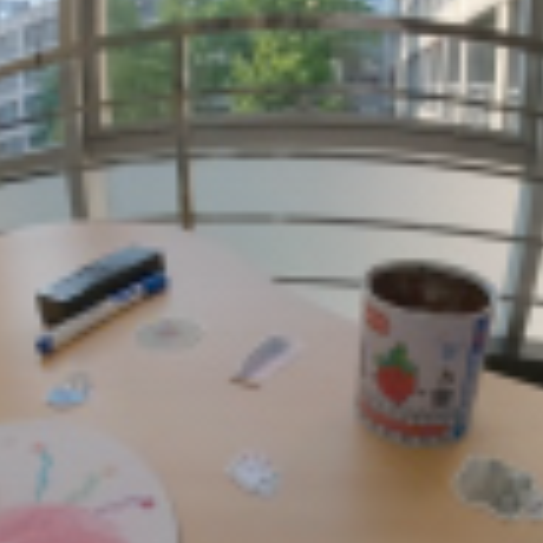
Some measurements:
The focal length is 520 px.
Taking depth into account, the spot at 534,351 and the spot at 115,492 are 1.67 m apart.
The photo places the spot at 67,239 at a depth of 0.69 m.
Of the spot at 168,103 and the spot at 481,315, the camera is closer to the spot at 481,315.
Relative to the camera, the spot at 404,180 sits at a depth of 1.57 m.
The estimated distance from the spot at 481,315 to the spot at 404,180 is 1.39 m.
The spot at 534,351 lies at roughly 1.59 m from the camera.
The spot at 115,492 appears at a camera distance of 0.24 m.
In this image, the depth of the spot at 357,191 is roughly 1.60 m.
